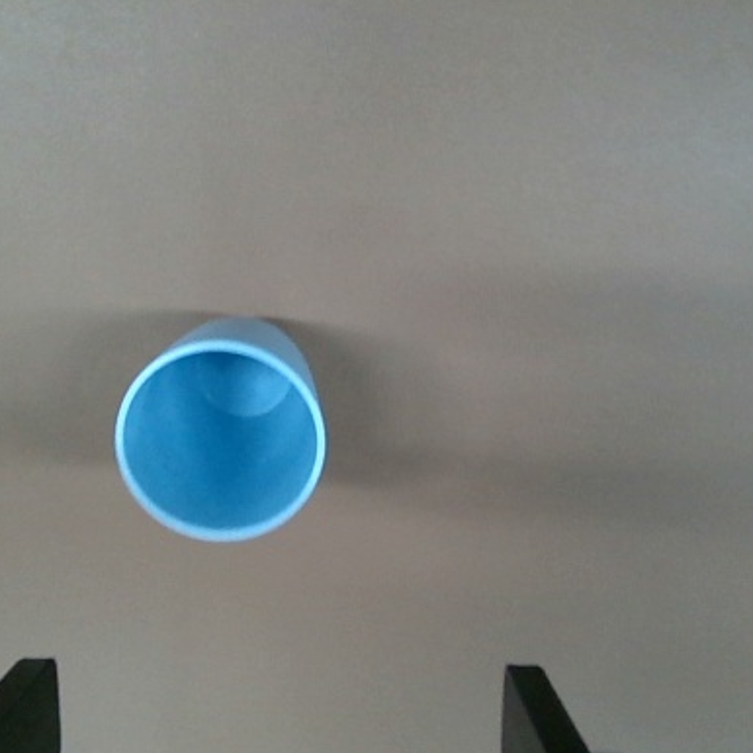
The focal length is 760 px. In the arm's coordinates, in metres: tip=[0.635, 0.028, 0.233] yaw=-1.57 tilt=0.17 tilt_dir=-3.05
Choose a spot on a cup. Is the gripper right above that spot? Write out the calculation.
Cup: pixel (221, 441)
Where the gripper would land: (301, 439)
Error right in the picture ≈ -0.039 m
Error up in the picture ≈ -0.015 m
Picture right, in the arm's axes = (cos(yaw), sin(yaw)) = (cos(-1.57), sin(-1.57)) = (0.001, -1.000)
Picture up, in the arm's axes = (-sin(yaw), cos(yaw)) = (1.000, 0.001)
Move = error right × picture right + error up × picture up = -0.039 × (0.001, -1.000) + (-0.015) × (1.000, 0.001) = (-0.015, 0.039) m
New position = tip + move = (0.635, 0.028) + (-0.015, 0.039) = (0.620, 0.067) m
Distance to move = √((-0.015)² + 0.039²) = 0.042 m
Lined up (within 0.02 m)? 0.042 ≥ 0.02, so no
